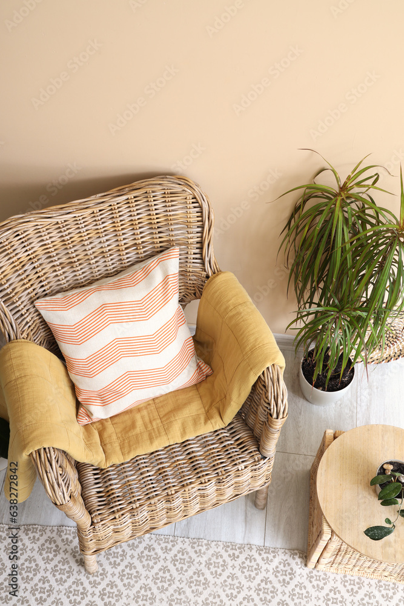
### Where along the depth axis is the white plant pot at (x=320, y=393), counting from the camera, in centimetres? Roughly is fine. Say it as you would aloud.
Two hundred thirty-seven centimetres.

### the camera and the striped throw pillow at (x=125, y=338) less than 240 centimetres apart?
Yes.

### Compute the depth of point (x=185, y=233) in camera coordinates. [centimetres] Roughly is fine. Say it as you would aloud.
Two hundred three centimetres.

### Find the distance between the white plant pot at (x=320, y=393) and the striped throw pillow at (x=125, y=338). [centimetres] Roughly is fine. Say it as you would aloud.
Eighty-two centimetres.

### Give me the depth of point (x=121, y=498). [centimetres] Roughly is fine. Say it as you would aloud.
One hundred eighty-nine centimetres.

### Point (x=274, y=380) — depth, in centimetres? Roughly is fine. Say it as you would aloud.
One hundred eighty-four centimetres.

### Range to point (x=176, y=470), in centimetres? Roughly is fine. Say it as you would aloud.
One hundred ninety-four centimetres.

